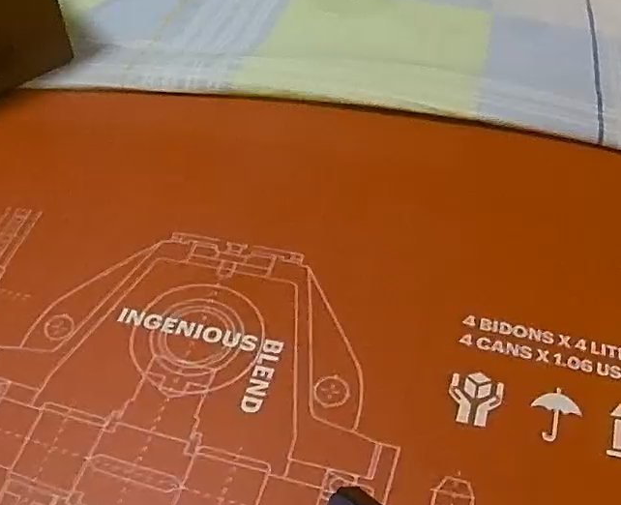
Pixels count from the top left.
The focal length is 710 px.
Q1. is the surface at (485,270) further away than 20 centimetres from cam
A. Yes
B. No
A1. A. Yes

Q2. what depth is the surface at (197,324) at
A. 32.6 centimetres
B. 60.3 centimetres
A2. A. 32.6 centimetres

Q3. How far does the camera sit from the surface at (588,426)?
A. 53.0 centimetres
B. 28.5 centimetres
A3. B. 28.5 centimetres

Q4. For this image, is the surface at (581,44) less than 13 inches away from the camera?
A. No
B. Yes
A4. A. No

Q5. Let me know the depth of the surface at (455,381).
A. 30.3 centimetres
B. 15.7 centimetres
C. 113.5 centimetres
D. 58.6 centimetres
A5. A. 30.3 centimetres

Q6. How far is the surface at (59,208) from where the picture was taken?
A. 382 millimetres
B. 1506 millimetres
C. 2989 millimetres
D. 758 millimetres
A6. A. 382 millimetres

